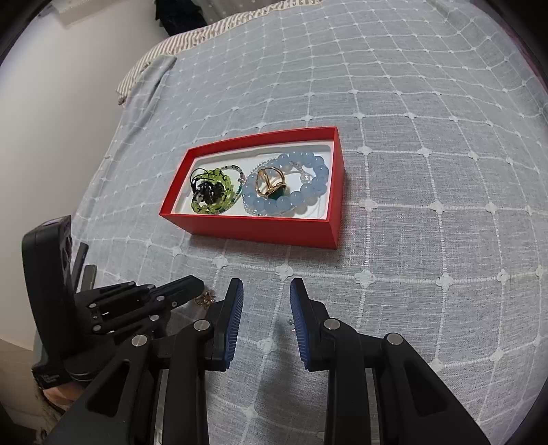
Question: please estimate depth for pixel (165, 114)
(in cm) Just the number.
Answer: 55.2

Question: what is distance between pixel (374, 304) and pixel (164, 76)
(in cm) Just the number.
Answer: 100.4

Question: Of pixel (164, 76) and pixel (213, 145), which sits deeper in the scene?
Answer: pixel (164, 76)

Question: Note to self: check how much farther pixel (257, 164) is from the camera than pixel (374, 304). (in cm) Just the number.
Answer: 6.0

